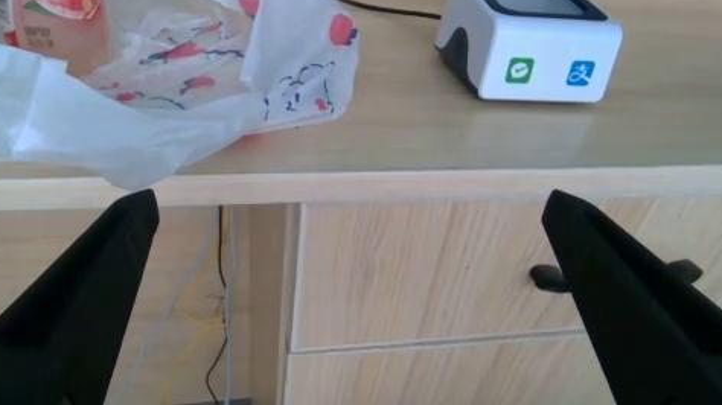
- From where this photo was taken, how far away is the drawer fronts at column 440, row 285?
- 38.9 centimeters
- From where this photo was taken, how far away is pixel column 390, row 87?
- 38.6 centimeters
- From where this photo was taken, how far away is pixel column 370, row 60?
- 43.0 centimeters
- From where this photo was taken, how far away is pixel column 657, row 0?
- 79.1 centimeters
